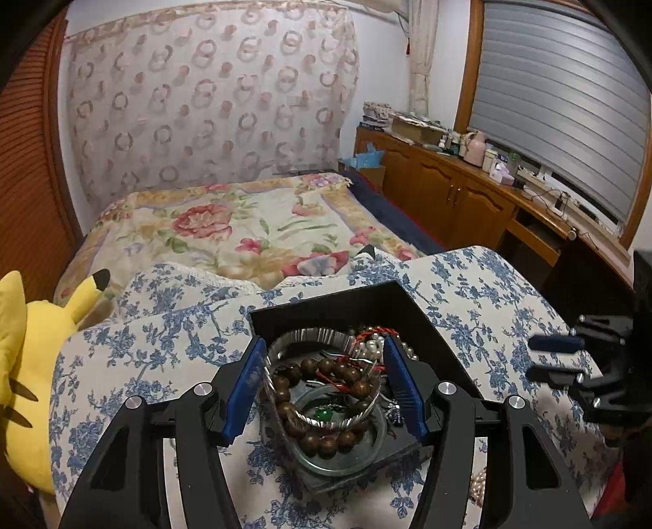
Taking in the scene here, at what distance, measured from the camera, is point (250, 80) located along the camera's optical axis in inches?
52.75

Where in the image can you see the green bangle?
[369,442]

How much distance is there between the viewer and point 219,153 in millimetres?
1612

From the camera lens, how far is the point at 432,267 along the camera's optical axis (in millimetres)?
328

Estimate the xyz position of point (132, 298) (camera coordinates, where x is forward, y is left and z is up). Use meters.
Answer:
(0.465, 0.459, -0.052)

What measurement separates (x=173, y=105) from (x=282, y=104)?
0.822 m

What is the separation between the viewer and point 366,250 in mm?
742

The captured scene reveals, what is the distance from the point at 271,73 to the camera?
135.9 centimetres

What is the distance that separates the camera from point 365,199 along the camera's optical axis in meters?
1.174

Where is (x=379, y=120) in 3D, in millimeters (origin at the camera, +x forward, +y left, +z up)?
(1761, -446, 1301)

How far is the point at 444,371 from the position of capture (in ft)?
0.547

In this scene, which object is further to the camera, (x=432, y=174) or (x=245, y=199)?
(x=432, y=174)

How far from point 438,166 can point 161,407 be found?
5.499ft

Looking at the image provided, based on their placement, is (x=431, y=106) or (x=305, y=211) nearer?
(x=305, y=211)

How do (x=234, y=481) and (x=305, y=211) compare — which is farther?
(x=305, y=211)

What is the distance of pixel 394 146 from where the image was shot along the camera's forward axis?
163.6 cm

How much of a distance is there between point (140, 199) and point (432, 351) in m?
1.301

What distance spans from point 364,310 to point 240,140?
6.206 ft
